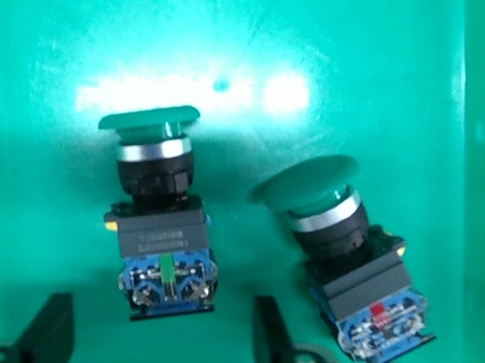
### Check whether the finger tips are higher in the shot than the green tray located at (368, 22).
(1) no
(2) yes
1

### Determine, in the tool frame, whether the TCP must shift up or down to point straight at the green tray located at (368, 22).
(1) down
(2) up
2

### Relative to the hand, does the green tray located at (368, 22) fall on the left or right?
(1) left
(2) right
2

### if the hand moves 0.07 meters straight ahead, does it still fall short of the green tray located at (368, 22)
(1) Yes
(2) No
2

